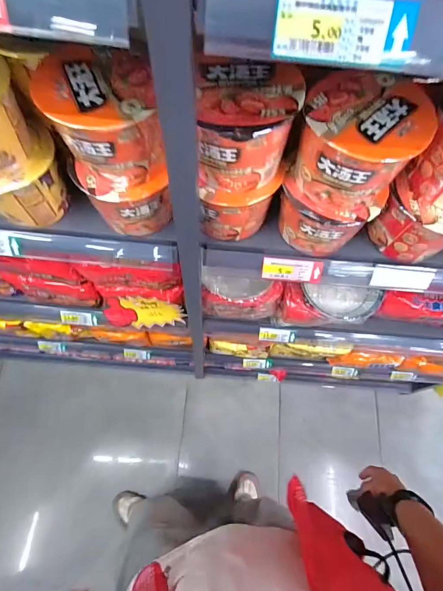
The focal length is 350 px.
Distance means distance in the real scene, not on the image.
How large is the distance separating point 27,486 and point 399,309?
161.6 centimetres

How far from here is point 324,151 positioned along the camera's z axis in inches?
14.68

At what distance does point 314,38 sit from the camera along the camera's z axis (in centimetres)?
24.0

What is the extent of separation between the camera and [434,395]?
146.7 cm

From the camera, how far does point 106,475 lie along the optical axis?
1.506 m

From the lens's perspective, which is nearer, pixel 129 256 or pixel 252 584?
pixel 252 584

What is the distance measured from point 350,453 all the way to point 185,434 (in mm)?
677

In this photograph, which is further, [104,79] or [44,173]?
[44,173]

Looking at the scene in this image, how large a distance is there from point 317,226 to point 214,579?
1.493 feet

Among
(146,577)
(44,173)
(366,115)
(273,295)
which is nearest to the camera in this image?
(366,115)

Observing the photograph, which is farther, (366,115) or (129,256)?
(129,256)

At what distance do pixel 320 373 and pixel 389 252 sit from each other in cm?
100.9

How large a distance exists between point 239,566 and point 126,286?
52.1 centimetres

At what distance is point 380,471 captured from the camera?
63.1 centimetres

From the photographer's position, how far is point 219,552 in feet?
1.634

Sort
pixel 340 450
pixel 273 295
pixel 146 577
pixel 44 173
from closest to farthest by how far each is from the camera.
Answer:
pixel 44 173, pixel 146 577, pixel 273 295, pixel 340 450

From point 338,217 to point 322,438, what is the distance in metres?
1.211

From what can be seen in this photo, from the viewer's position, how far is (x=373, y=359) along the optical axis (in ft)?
3.575

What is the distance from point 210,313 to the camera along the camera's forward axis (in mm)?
818

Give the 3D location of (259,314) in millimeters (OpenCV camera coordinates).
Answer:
(88, 43, 798)

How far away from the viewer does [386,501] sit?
540 millimetres

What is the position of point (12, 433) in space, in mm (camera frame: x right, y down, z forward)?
(-883, 585, 1492)

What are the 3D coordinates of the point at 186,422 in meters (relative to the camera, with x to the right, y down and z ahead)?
(-0.143, 0.532, 1.455)
